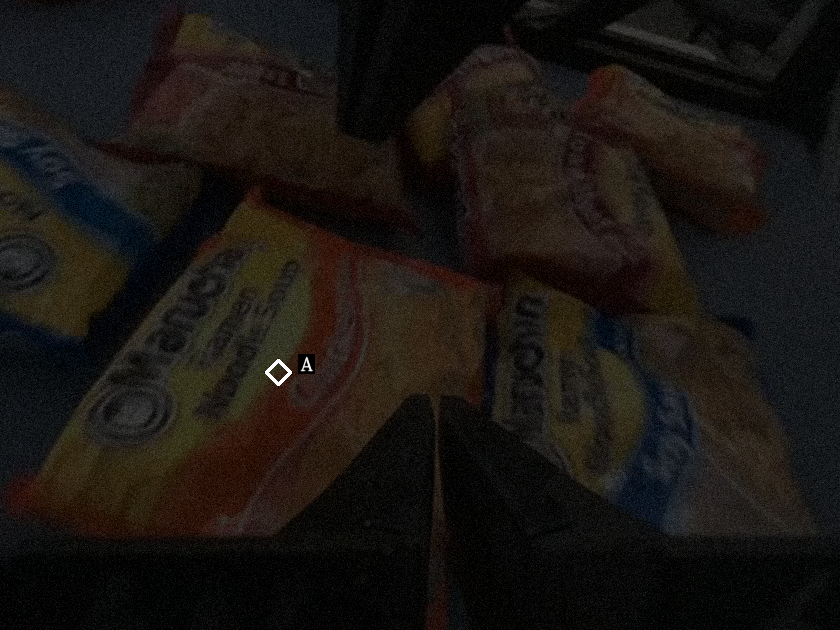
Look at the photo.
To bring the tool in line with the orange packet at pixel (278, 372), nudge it left.
